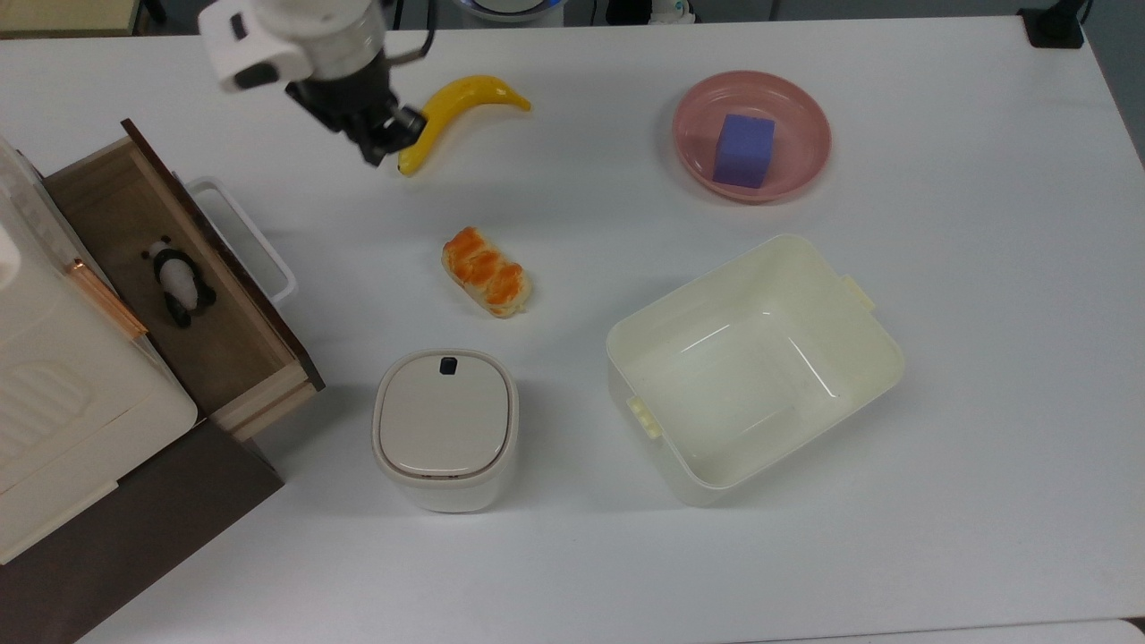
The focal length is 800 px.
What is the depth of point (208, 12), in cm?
56.7
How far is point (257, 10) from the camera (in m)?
0.531
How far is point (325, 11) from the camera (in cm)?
52.5
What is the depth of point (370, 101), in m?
0.636
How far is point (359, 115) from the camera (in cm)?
66.5
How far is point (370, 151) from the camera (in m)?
0.744
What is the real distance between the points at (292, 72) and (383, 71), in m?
0.082
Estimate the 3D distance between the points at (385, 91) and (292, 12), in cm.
13.0
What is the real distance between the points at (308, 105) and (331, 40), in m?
0.171
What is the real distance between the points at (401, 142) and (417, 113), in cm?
3.1
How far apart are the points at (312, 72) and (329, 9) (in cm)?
6.2
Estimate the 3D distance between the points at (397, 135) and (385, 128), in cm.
4.0
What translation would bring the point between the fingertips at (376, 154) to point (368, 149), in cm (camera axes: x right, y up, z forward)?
0.0, -0.2, -3.1
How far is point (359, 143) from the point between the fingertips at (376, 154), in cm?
3.5
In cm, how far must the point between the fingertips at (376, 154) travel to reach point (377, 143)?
4.1
